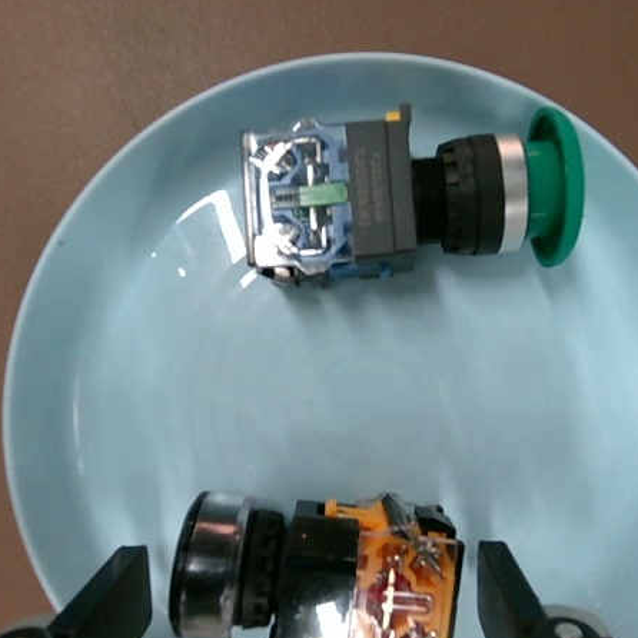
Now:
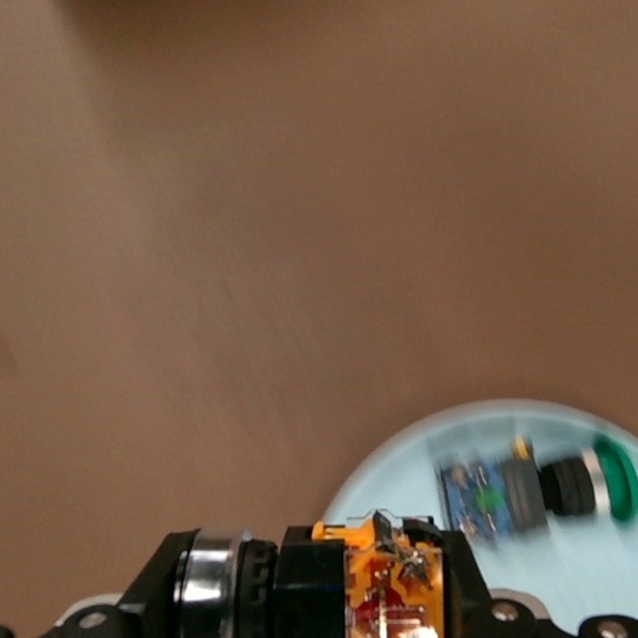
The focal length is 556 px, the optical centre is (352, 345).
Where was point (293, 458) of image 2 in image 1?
[47, 148]
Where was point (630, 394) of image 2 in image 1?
[604, 73]
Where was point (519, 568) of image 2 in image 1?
[385, 331]
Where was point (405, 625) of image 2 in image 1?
moved
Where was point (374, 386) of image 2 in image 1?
[182, 39]
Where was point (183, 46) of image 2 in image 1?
out of view
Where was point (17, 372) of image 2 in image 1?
out of view
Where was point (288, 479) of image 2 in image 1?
[36, 181]
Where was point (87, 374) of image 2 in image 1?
out of view
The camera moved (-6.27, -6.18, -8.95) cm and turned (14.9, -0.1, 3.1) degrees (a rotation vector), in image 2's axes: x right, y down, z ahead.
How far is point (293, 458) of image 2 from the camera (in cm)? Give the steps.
Same point in image 1: (47, 148)
Lens distortion: small
Corrected for the turn = (47, 148) rotated by (-14.9, 0.1, -3.1) degrees = (58, 316)
Parallax in x = 58 - 293 = -235 px
Pixels from centre = 58 - 352 = -294 px
Depth = (focal length * move right - pixels from centre * move ahead) / parallax = (556 * (-6.27) - (-294) * (-8.95)) / (-235) = (-3486.12 - 2631.3) / (-235) = -6117.42 / (-235) = 26.0 cm
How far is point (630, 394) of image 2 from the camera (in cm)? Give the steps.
Same point in image 1: (604, 73)
Lens distortion: small
Corrected for the turn = (604, 73) rotated by (-14.9, 0.1, -3.1) degrees = (573, 223)
Parallax in y = 223 - 394 = -171 px
Pixels from centre = 223 - 345 = -122 px
Depth = (focal length * move down - pixels from centre * move ahead) / parallax = (556 * (-6.18) - (-122) * (-8.95)) / (-171) = (-3436.08 - 1091.9) / (-171) = -4527.98 / (-171) = 26.5 cm
